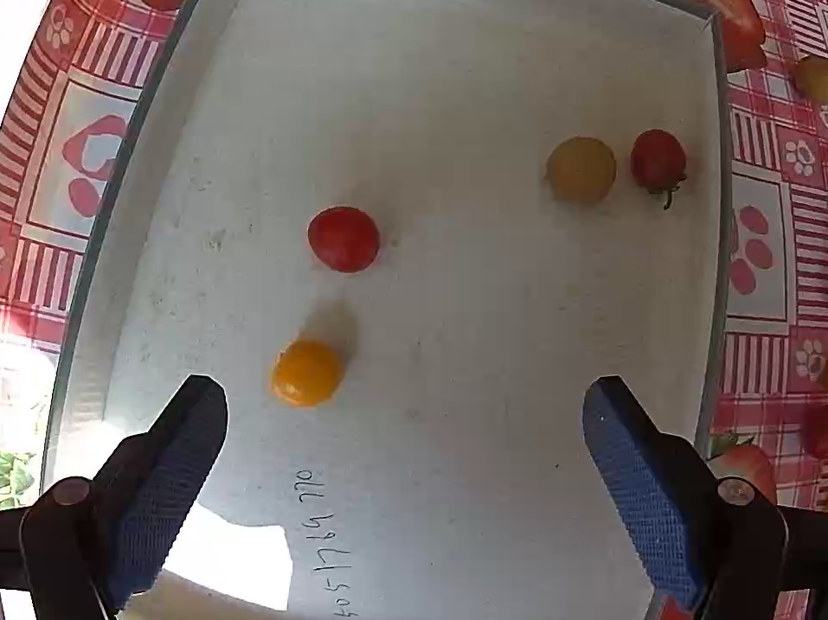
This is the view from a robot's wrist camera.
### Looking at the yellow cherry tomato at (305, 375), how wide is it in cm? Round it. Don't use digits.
two centimetres

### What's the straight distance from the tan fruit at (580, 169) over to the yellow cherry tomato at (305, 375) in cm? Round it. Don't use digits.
eleven centimetres

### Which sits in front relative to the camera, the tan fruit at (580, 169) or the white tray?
the tan fruit

